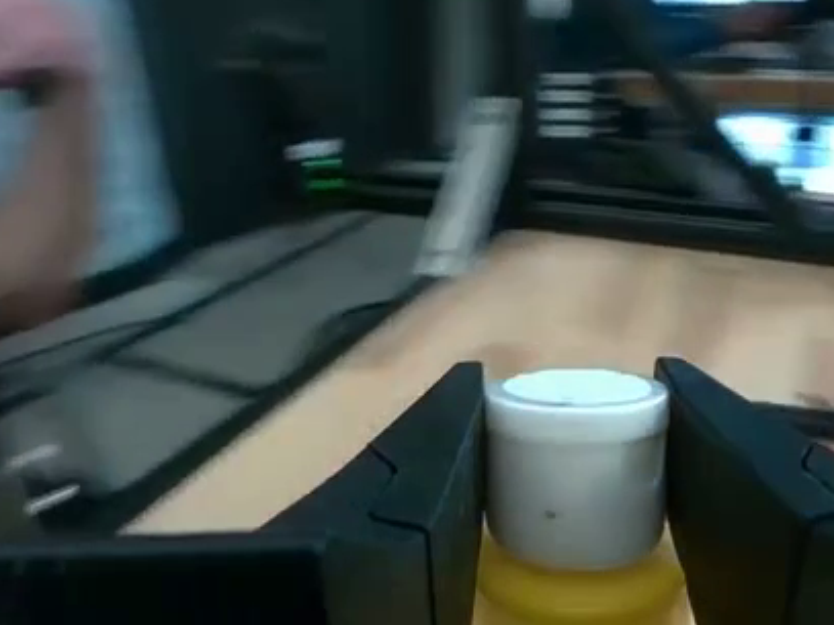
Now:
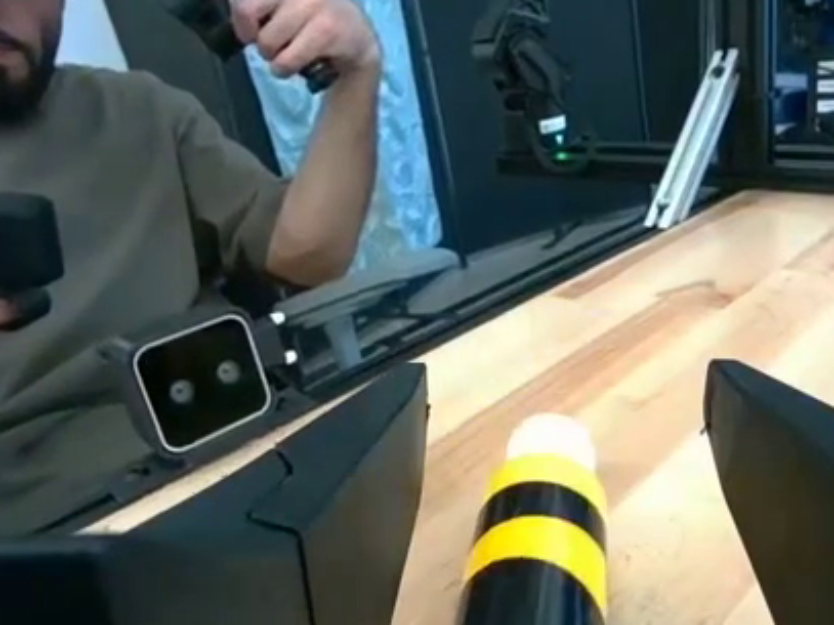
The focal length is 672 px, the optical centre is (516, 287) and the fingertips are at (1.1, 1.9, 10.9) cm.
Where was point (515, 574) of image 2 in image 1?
out of view
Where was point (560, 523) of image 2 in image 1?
out of view
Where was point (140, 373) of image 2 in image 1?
out of view
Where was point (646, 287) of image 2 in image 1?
[444, 354]
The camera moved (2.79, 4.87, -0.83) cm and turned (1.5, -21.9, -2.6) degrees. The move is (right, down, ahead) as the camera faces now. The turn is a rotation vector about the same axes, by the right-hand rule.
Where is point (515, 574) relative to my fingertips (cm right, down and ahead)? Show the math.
Same point in image 1: out of view, so can't triangulate
Depth ≈ 13.9 cm
Right of the camera = (x - centre x) × depth / focal length = (515 - 516) × 13.9 / 672 = 0.0 cm
Down from the camera = (y - centre y) × depth / focal length = (574 - 287) × 13.9 / 672 = 5.9 cm
From the fingertips = (right, down, depth) - fingertips = (0.0, 5.9, 13.9) - (1.1, 1.9, 10.9) = (-1.1, 4.0, 3.0) cm
Between the fingers? no
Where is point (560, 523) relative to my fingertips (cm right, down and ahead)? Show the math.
Same point in image 1: out of view, so can't triangulate
Depth ≈ 15.4 cm
Right of the camera = (x - centre x) × depth / focal length = (560 - 516) × 15.4 / 672 = 1.0 cm
Down from the camera = (y - centre y) × depth / focal length = (523 - 287) × 15.4 / 672 = 5.4 cm
From the fingertips = (right, down, depth) - fingertips = (1.0, 5.4, 15.4) - (1.1, 1.9, 10.9) = (-0.1, 3.5, 4.5) cm
Between the fingers? no
